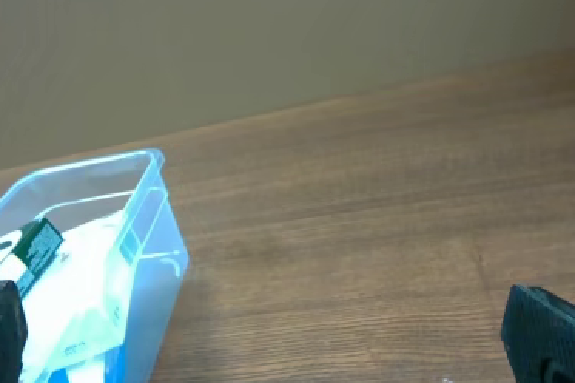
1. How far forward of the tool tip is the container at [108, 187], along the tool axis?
Approx. 27.3 cm
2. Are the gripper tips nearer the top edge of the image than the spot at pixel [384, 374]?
Yes
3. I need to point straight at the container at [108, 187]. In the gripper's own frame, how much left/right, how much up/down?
13.8 cm left, 14.4 cm down
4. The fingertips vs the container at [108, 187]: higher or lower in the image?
Lower
